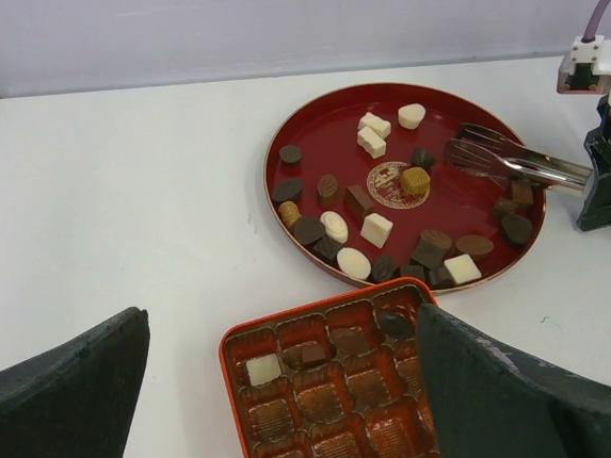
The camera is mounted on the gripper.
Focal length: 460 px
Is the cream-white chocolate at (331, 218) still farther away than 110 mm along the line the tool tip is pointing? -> yes
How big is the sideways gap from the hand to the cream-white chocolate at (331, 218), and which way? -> For the cream-white chocolate at (331, 218): 5.0 cm right.
